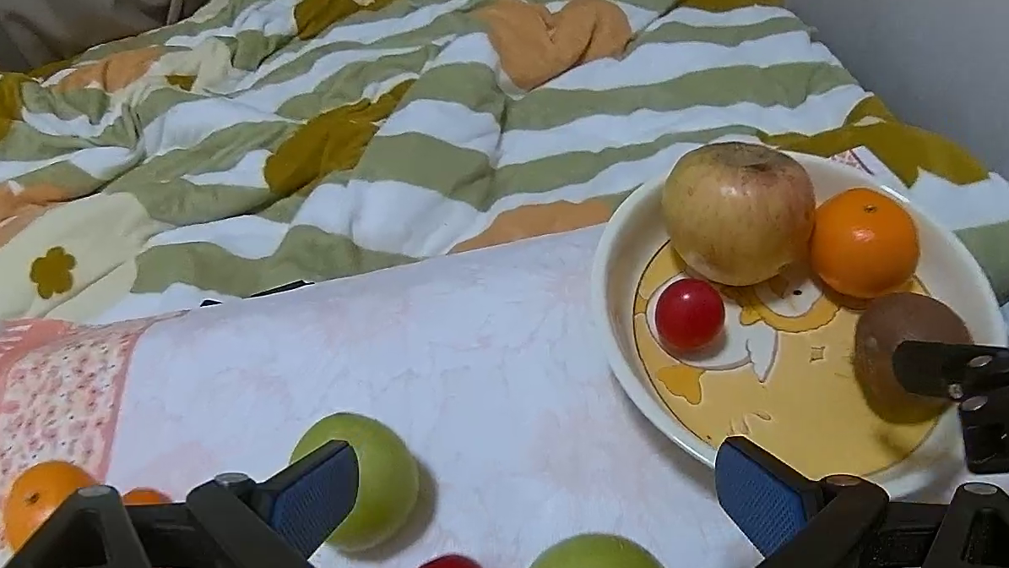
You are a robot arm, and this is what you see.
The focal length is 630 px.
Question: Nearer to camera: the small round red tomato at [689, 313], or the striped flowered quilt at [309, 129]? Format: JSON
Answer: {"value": "small round red tomato"}

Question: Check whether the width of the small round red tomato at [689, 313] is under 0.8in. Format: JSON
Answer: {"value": false}

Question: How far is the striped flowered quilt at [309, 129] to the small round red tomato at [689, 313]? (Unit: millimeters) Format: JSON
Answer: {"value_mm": 602}

